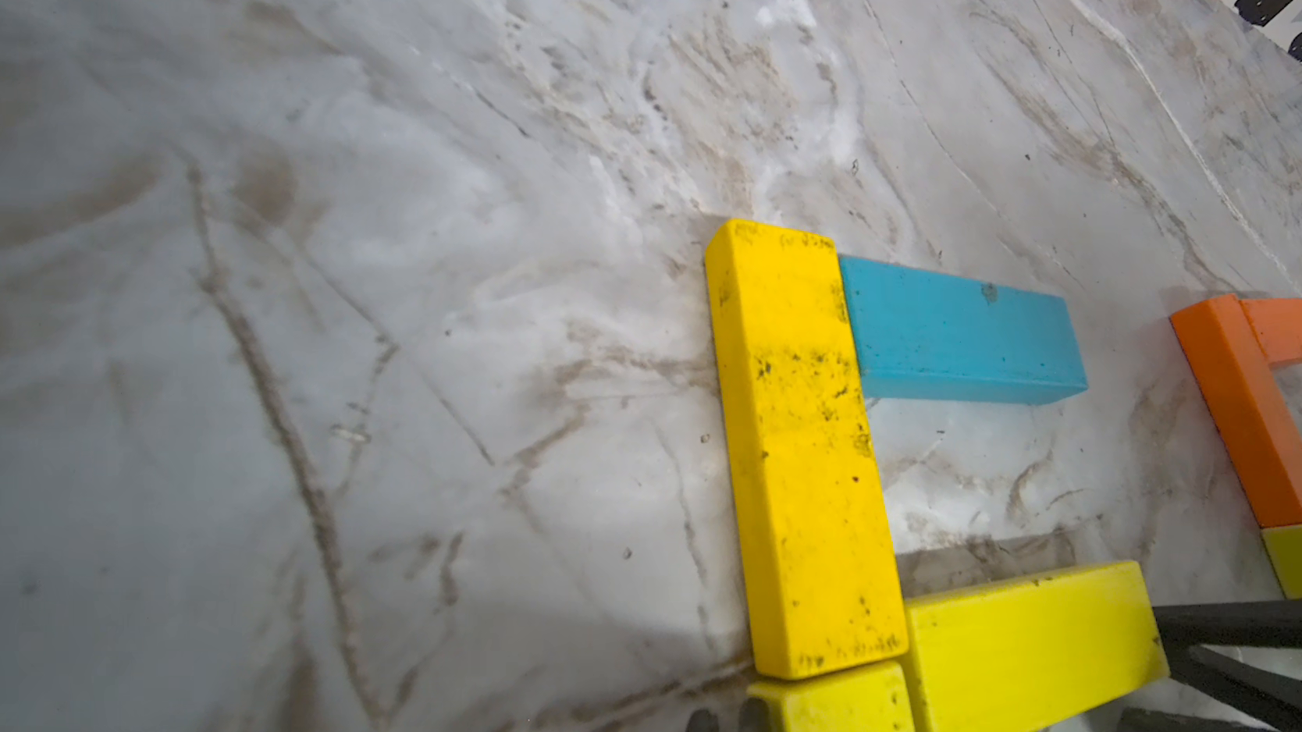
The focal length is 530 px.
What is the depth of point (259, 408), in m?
0.083
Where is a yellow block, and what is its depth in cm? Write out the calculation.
Position in the image: (809, 495)
Edges: (778, 228), (833, 670)
Span in pixels = √((833 − 778)² + (670 − 228)²) = 445 px
True span ≈ 8.8 cm
Distance = focal length × true span ÷ span in pixels = 530 × 8.8 ÷ 445 = 10.5 cm
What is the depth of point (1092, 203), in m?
0.223
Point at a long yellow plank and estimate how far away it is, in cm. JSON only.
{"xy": [1033, 648], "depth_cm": 12.1}
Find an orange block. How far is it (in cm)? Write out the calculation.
Position in the image: (1225, 356)
Edges: (1217, 427), (1283, 399)
Span in pixels = √((1283 − 1217)² + (427 − 399)²) = 72 px
True span ≈ 2.8 cm
Distance = focal length × true span ÷ span in pixels = 530 × 2.8 ÷ 72 = 20.6 cm
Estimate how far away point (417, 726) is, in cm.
8.1
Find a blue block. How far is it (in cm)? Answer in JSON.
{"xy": [949, 336], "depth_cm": 13.7}
